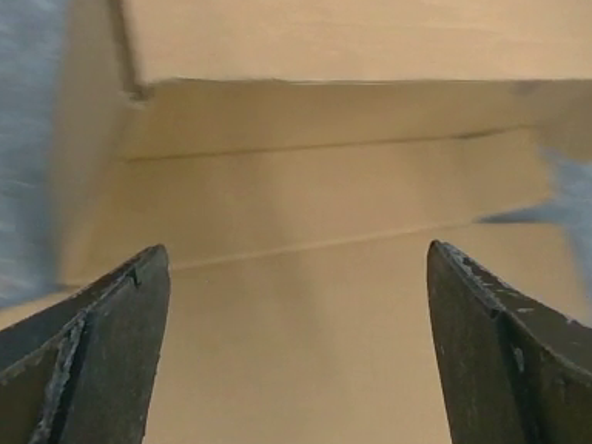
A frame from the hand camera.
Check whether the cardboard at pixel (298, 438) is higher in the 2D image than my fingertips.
no
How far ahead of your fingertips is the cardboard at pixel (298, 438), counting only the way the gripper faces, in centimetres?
1.7
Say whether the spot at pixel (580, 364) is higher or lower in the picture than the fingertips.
lower
